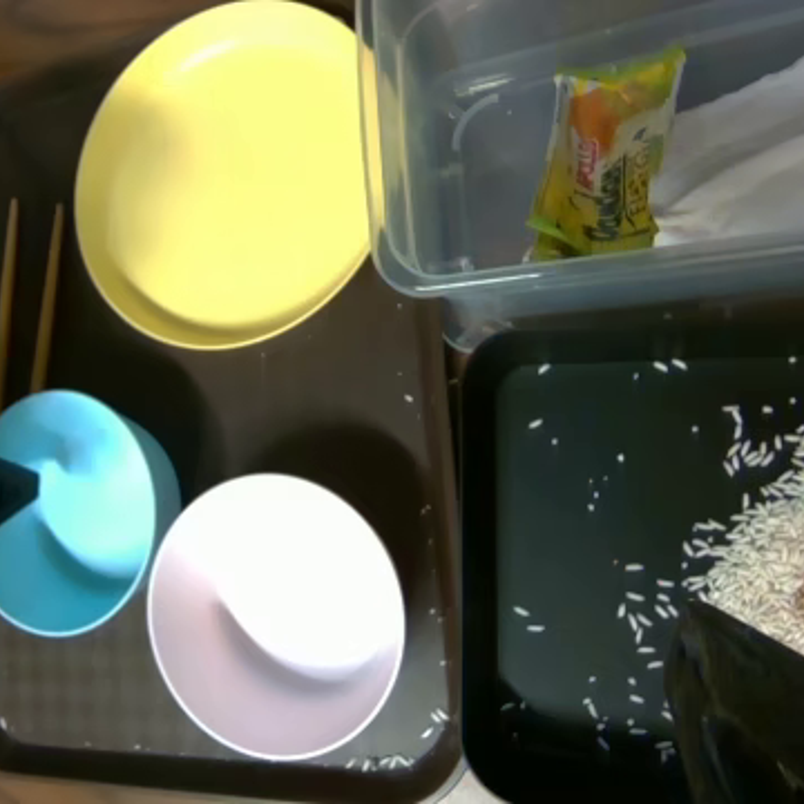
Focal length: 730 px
In the direction the gripper is pointing, how far off is the yellow plate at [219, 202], in mm? Answer: 326 mm
I want to know the distance between the gripper fingertips and the white bowl at [273, 592]. Measure in mm. Answer: 267 mm
Is the yellow plate to the gripper's left or to its right? Answer: left
Forward gap along the gripper's axis between gripper tips and the light blue bowl at [61, 561], in mm? Answer: 252 mm
